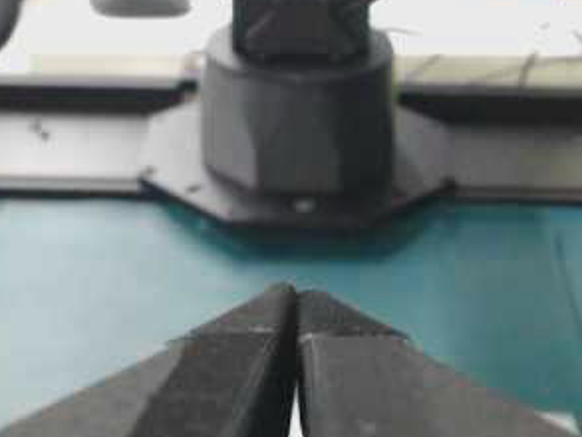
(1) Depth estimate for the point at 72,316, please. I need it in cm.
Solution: Around 67.8cm.
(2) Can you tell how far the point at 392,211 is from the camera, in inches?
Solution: Around 29.9in.
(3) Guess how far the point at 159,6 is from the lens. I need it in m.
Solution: Around 1.133m.
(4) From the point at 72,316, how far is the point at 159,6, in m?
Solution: Around 0.513m.
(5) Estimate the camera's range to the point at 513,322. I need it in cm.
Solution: Around 68.1cm.
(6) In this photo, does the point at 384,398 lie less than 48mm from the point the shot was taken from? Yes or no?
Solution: No.
